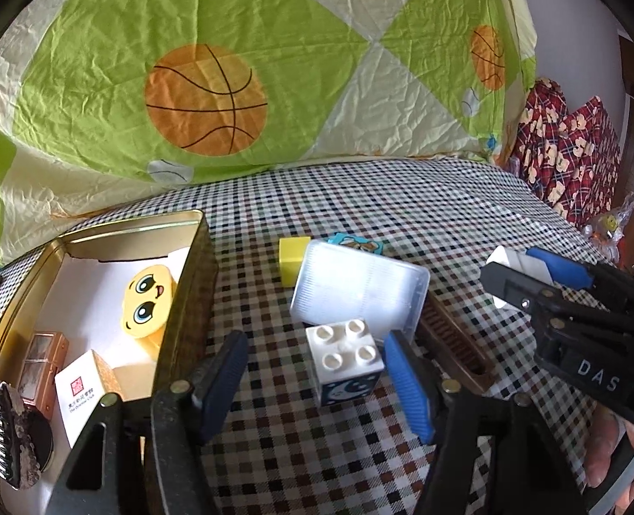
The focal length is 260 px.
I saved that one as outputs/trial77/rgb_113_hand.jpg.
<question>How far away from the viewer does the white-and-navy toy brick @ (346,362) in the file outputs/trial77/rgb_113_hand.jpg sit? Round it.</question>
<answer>0.11 meters</answer>
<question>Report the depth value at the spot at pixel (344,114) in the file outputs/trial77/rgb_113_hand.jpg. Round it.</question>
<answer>0.34 meters</answer>
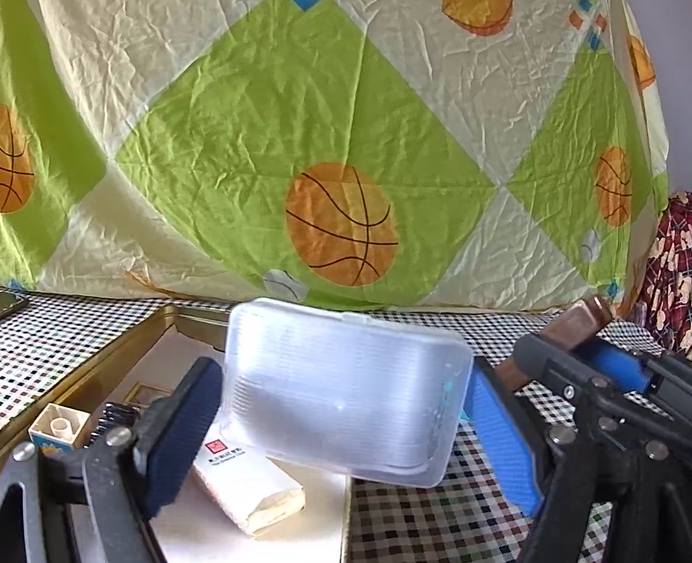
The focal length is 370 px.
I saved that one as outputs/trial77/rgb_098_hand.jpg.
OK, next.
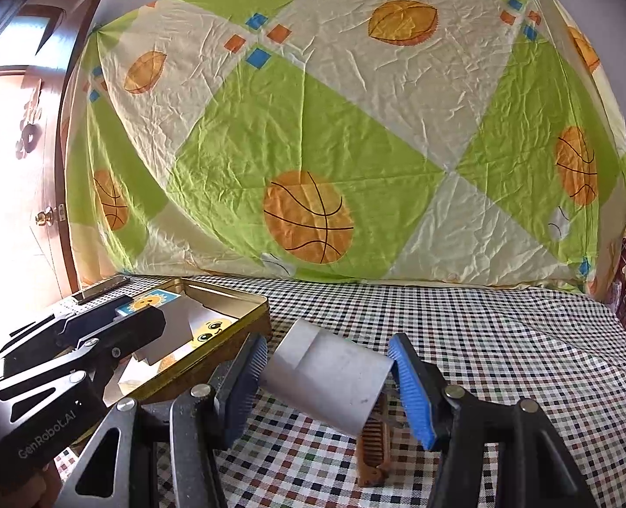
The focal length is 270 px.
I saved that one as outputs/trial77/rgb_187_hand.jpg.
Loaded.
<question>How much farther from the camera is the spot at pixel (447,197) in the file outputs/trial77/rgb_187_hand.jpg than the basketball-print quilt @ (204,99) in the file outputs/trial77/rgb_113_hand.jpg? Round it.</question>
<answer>0.14 meters</answer>
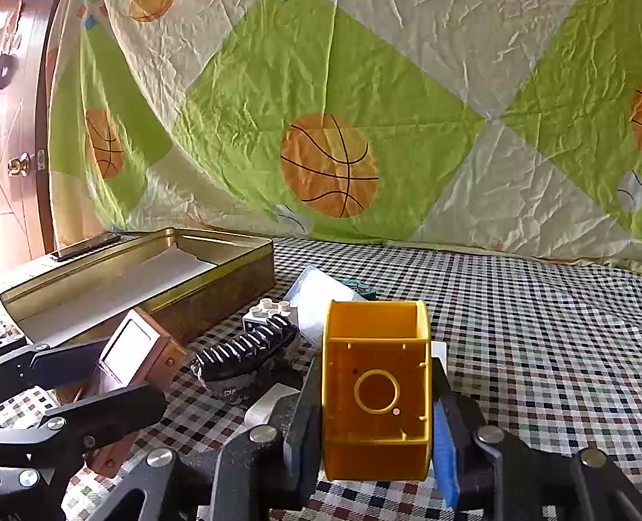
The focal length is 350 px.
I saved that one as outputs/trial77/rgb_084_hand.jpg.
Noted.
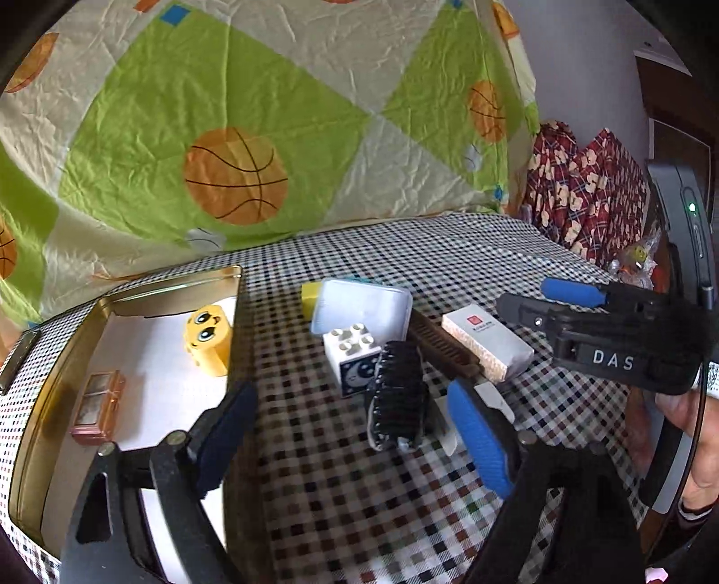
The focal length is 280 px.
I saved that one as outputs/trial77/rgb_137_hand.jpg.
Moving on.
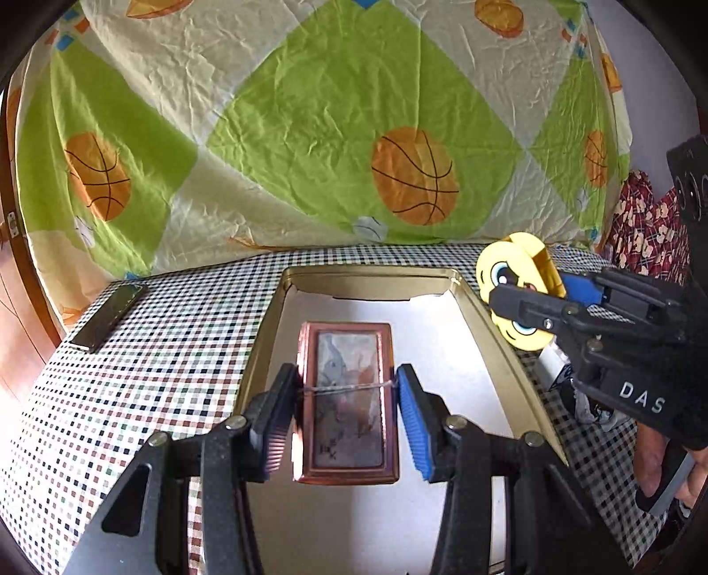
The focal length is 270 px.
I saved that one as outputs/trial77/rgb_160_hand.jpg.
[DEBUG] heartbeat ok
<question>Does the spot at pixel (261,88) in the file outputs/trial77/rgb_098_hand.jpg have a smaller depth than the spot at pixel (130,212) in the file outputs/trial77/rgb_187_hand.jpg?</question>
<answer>yes</answer>
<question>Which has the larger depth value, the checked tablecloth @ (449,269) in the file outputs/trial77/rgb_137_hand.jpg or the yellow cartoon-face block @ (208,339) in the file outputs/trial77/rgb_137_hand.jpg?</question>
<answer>the checked tablecloth</answer>
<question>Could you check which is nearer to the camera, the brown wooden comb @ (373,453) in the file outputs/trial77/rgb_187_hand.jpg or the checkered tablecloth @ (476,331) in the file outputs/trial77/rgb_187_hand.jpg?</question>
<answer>the brown wooden comb</answer>
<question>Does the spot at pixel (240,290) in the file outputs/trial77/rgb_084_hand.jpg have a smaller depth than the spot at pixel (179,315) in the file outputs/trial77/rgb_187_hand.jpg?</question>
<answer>no</answer>
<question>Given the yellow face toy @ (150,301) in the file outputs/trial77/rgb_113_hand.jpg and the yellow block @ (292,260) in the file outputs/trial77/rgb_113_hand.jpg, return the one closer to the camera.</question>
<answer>the yellow face toy</answer>
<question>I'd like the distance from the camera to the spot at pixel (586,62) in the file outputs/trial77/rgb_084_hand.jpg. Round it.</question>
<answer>0.34 meters</answer>
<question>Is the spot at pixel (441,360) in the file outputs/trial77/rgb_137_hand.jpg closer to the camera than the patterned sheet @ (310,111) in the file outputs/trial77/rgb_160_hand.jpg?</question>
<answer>yes</answer>
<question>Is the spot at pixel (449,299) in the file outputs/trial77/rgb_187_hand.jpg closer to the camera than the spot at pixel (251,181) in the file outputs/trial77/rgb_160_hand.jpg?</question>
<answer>no</answer>
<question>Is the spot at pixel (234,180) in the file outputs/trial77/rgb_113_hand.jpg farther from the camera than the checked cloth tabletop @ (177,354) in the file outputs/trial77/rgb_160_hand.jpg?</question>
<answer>yes</answer>
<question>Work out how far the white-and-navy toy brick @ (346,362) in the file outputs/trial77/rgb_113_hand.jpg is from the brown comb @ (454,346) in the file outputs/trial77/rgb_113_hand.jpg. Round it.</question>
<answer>0.08 meters</answer>
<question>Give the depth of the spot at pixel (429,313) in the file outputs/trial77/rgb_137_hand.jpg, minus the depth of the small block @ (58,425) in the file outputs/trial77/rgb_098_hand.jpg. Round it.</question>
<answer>0.12 meters</answer>
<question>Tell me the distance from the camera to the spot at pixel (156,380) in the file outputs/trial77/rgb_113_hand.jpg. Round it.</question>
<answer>0.09 meters</answer>
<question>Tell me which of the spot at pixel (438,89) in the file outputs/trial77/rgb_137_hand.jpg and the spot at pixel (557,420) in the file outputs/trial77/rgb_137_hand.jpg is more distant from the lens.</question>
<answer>the spot at pixel (438,89) in the file outputs/trial77/rgb_137_hand.jpg</answer>
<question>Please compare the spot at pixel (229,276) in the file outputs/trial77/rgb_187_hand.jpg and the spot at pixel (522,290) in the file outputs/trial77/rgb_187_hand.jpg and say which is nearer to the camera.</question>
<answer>the spot at pixel (522,290) in the file outputs/trial77/rgb_187_hand.jpg</answer>
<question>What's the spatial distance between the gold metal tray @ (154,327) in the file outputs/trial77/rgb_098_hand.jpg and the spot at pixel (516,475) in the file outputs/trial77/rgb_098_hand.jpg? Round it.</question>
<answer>0.33 meters</answer>
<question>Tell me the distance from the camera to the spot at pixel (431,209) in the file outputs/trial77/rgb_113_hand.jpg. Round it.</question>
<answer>0.31 meters</answer>
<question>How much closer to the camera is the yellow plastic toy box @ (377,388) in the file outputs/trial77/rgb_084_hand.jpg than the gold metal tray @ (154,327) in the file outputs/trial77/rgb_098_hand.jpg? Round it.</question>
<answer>0.22 meters</answer>
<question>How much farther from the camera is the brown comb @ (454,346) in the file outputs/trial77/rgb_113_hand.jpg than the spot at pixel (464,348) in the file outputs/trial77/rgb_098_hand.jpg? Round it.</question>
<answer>0.03 meters</answer>
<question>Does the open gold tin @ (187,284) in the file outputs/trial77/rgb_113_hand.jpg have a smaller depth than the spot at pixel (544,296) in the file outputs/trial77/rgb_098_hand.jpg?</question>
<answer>yes</answer>
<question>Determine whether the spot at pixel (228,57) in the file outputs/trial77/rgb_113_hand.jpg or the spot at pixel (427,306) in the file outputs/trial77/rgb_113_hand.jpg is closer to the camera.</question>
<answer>the spot at pixel (427,306) in the file outputs/trial77/rgb_113_hand.jpg</answer>
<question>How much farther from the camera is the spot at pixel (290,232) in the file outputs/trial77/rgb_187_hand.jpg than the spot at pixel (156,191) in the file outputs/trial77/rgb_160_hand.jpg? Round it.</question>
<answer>0.15 meters</answer>
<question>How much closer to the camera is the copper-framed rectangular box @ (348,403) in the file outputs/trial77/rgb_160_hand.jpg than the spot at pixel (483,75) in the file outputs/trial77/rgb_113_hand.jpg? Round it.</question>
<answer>0.25 meters</answer>
